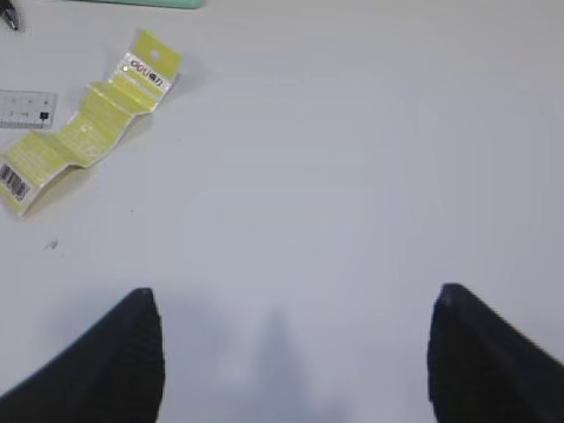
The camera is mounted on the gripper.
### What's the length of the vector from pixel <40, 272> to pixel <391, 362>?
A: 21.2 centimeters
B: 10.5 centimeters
A

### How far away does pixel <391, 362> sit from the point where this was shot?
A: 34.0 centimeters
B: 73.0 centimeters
A

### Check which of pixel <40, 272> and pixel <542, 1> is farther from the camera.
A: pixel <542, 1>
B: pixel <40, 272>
A

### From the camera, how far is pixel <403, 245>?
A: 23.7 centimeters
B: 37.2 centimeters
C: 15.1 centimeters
B

